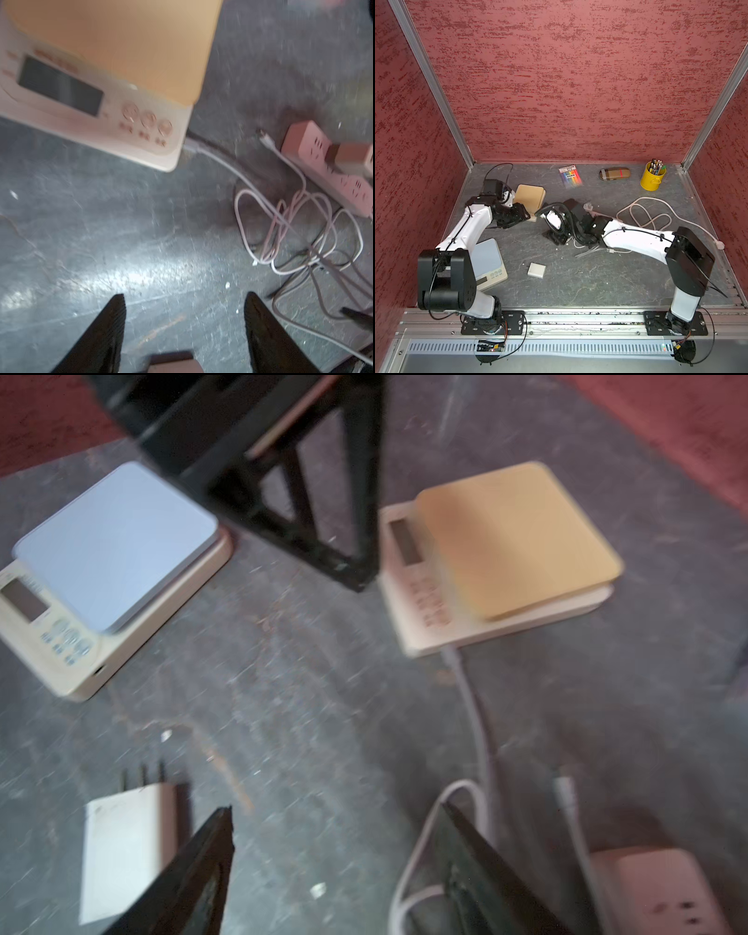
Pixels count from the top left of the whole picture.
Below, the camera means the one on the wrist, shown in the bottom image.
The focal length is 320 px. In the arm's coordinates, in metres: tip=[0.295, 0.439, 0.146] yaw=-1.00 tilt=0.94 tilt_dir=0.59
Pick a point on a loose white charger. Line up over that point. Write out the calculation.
Loose white charger: at (125, 854)
Where the gripper would land: (336, 826)
Error right in the image ≈ -0.122 m
Error up in the image ≈ -0.014 m
Image right, in the arm's axes = (cos(yaw), sin(yaw)) = (cos(-1.00), sin(-1.00)) = (0.540, -0.841)
Image up, in the arm's axes = (-sin(yaw), cos(yaw)) = (0.841, 0.540)
Move = error right * image right + error up * image up = -0.122 * (0.540, -0.841) + (-0.014) * (0.841, 0.540) = (-0.078, 0.095) m
Goal = tip + move = (0.295, 0.439) + (-0.078, 0.095) = (0.217, 0.534) m
Length of the move = sqrt((-0.078)^2 + 0.095^2) = 0.123 m
Lined up to begin with (within 0.02 m)? 0.123 >= 0.02, so no
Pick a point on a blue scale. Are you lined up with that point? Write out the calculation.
Blue scale: at (115, 544)
Where the gripper would land: (336, 826)
Error right in the image ≈ -0.181 m
Error up in the image ≈ 0.191 m
Image right, in the arm's axes = (cos(yaw), sin(yaw)) = (cos(-1.00), sin(-1.00)) = (0.540, -0.841)
Image up, in the arm's axes = (-sin(yaw), cos(yaw)) = (0.841, 0.540)
Move = error right * image right + error up * image up = -0.181 * (0.540, -0.841) + 0.191 * (0.841, 0.540) = (0.063, 0.255) m
Goal = tip + move = (0.295, 0.439) + (0.063, 0.255) = (0.358, 0.694) m
Length of the move = sqrt(0.063^2 + 0.255^2) = 0.263 m
Lined up (within 0.02 m)? 0.263 >= 0.02, so no
